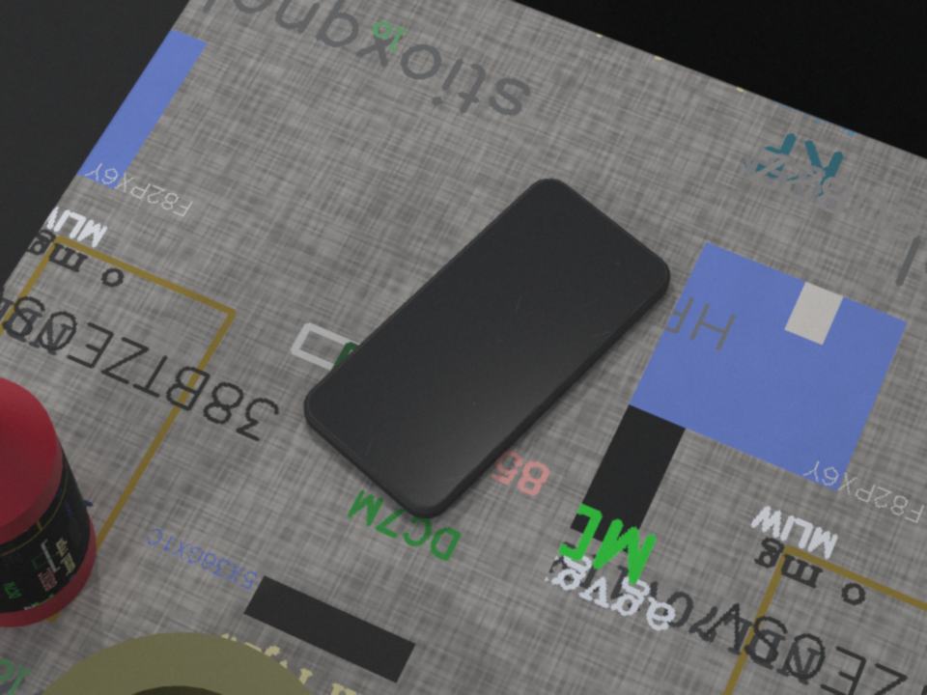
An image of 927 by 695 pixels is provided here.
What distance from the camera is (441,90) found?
2.710 feet

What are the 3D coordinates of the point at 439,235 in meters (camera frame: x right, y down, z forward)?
(-0.009, -0.044, 0.795)

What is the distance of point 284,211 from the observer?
0.80 meters

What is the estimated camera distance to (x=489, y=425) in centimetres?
74.9

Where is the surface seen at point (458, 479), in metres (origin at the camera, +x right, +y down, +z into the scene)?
(-0.002, 0.048, 0.739)

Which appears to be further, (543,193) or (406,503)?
(543,193)

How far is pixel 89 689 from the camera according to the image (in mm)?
661

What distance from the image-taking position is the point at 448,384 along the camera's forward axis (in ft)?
2.48

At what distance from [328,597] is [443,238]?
6.00 inches

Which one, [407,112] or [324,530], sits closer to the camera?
[324,530]

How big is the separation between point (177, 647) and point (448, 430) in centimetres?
13.7

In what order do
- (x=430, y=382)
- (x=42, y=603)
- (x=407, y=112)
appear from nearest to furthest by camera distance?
(x=42, y=603) → (x=430, y=382) → (x=407, y=112)

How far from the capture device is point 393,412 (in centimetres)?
75.1

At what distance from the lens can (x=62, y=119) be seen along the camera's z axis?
6.059 ft

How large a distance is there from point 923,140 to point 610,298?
0.52m

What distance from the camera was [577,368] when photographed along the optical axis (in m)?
0.76

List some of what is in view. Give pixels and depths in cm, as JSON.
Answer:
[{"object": "phone", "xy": [486, 347], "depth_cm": 76.4}]

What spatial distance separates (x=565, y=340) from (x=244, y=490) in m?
0.13
